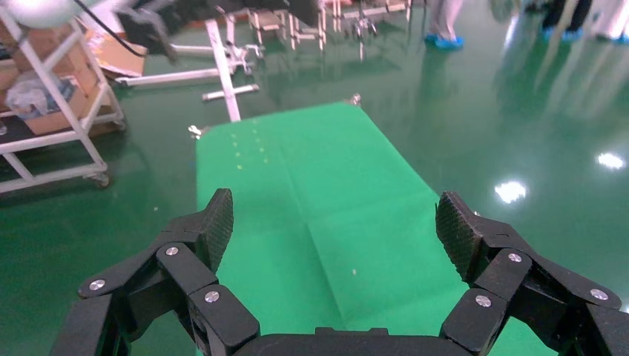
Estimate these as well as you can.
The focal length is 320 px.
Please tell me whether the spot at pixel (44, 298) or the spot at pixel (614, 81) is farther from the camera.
the spot at pixel (614, 81)

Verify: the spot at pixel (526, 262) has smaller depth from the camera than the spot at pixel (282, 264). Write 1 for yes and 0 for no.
1

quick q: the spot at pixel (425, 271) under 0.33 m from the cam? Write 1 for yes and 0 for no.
0

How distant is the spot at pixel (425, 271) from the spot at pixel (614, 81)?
2.973 m

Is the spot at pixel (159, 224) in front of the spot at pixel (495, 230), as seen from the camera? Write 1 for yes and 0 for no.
0

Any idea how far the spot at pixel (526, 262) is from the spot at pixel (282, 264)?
0.634 m

